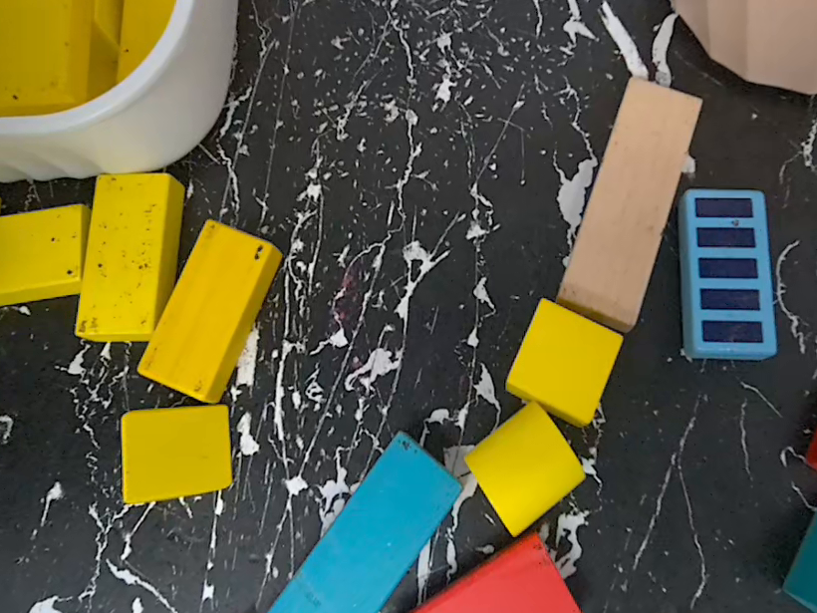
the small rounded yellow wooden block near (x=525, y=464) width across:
3.0 centimeters.
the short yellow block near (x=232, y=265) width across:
3.3 centimeters.
